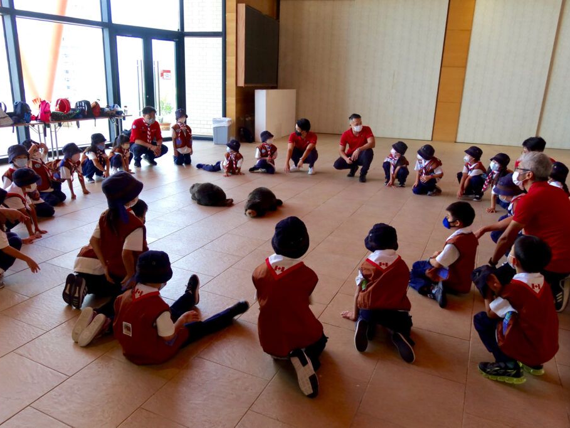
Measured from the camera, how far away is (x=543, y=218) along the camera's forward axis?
9.44 ft

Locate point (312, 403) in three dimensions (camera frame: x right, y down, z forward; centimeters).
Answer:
(13, 88, 209)

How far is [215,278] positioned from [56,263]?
132 cm

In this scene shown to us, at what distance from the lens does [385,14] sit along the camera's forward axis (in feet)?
37.1

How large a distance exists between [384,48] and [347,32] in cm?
105

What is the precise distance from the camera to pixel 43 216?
183 inches

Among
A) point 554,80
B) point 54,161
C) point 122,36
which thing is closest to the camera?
point 54,161

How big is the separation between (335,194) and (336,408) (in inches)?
164

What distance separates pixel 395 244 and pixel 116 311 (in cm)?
158

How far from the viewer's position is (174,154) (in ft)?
25.3

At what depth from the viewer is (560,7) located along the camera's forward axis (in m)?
10.2

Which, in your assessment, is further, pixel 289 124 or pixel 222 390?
pixel 289 124

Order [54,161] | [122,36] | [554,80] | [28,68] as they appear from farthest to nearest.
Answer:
[554,80] → [122,36] → [28,68] → [54,161]

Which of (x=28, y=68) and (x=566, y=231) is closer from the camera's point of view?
(x=566, y=231)

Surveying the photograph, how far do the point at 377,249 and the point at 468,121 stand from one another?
1017 cm

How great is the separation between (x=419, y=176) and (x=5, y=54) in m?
6.72

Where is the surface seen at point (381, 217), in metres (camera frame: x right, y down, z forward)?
(1.08, 0.04, 5.06)

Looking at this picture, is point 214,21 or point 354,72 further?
point 354,72

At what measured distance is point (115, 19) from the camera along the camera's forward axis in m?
8.76

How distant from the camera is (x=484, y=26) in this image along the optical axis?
422 inches

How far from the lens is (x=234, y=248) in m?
3.95

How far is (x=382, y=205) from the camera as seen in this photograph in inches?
219

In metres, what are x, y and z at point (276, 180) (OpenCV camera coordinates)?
(-0.13, -0.50, 6.74)
